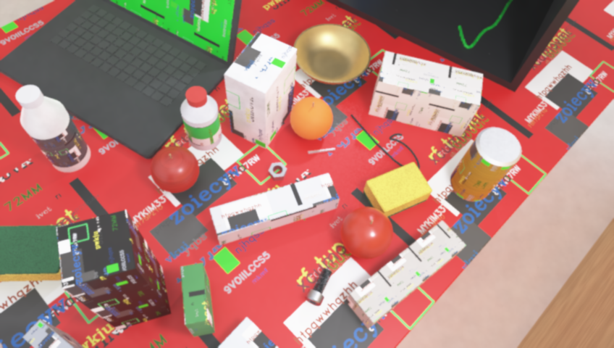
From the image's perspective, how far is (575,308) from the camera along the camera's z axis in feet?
3.730

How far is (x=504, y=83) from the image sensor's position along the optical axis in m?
0.899

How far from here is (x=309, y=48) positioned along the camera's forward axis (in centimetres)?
90.3

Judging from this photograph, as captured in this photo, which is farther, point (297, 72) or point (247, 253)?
point (297, 72)

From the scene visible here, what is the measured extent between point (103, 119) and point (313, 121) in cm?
34.6

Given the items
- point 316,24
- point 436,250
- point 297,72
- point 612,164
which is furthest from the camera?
point 612,164

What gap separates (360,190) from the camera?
779 millimetres

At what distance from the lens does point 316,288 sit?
2.231 ft

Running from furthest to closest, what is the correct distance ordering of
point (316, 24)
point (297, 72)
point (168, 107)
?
point (316, 24) > point (297, 72) > point (168, 107)

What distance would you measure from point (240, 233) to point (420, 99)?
1.174ft

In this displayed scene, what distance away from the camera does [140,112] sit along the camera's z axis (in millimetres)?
808

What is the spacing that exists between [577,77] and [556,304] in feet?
2.198

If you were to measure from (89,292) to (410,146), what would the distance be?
1.786ft

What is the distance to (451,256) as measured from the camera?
692 mm

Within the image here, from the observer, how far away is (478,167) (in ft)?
2.310

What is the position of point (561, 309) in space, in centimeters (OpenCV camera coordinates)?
(64.4, 34.3, 122.4)

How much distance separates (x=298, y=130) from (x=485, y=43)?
0.430 meters

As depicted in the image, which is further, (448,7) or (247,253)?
(448,7)

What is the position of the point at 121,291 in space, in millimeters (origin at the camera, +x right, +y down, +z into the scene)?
(-204, 128, 531)

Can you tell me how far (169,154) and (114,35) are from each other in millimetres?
331

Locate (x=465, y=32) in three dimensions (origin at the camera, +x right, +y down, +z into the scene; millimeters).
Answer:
(311, -277, 946)

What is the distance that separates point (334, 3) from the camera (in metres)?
0.976

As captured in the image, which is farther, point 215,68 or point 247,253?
point 215,68
